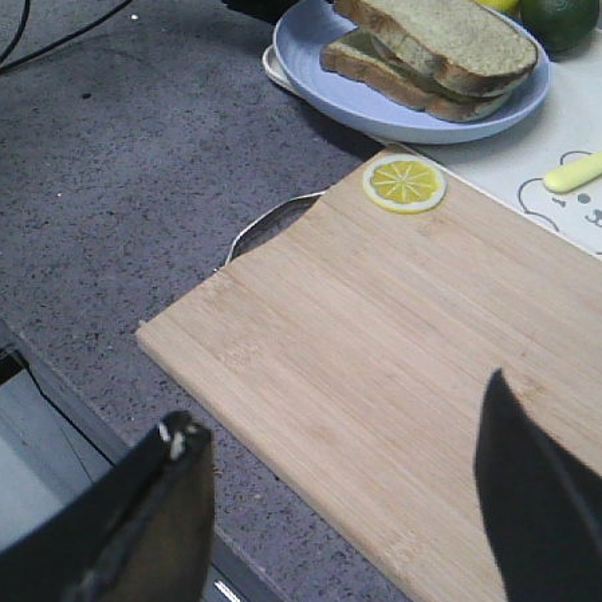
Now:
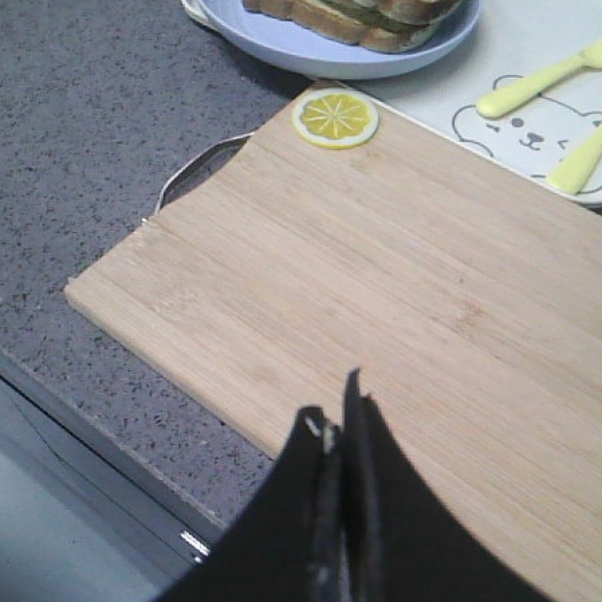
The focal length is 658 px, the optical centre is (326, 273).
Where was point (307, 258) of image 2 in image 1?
[370, 319]
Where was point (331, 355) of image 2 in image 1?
[390, 420]
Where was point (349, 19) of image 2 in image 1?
[417, 86]
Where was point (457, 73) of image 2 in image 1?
[525, 145]
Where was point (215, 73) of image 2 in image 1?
[289, 132]
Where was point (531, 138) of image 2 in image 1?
[597, 215]
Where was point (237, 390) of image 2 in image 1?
[295, 447]
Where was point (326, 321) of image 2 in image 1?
[385, 384]
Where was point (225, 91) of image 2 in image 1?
[298, 150]
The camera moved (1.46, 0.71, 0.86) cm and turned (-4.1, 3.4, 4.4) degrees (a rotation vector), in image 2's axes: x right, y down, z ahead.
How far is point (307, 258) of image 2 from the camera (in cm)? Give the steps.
Match in image 1: (370, 319)
Lens distortion: small
Corrected for the turn = (370, 319) rotated by (4.1, -3.4, -4.4) degrees = (332, 270)
Shift in x = 332 − 307 = 25 px
Pixels from centre = 332 − 326 = 6 px
Depth = (focal length × move right − pixels from centre × move ahead) ÷ shift = (658 × 1.46 − 6 × 0.86) ÷ 25 = (960.68 − 5.16) ÷ 25 = 955.52 ÷ 25 = 38.2 cm
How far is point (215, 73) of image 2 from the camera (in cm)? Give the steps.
Match in image 1: (289, 132)
Lens distortion: small
Corrected for the turn = (289, 132) rotated by (4.1, -3.4, -4.4) degrees = (236, 86)
Shift in x = 236 − 215 = 21 px
Pixels from centre = 236 − 326 = -90 px
Depth = (focal length × move right − pixels from centre × move ahead) ÷ shift = (658 × 1.46 − (-90) × 0.86) ÷ 21 = (960.68 − (-77.4)) ÷ 21 = 1038.08 ÷ 21 = 49.4 cm
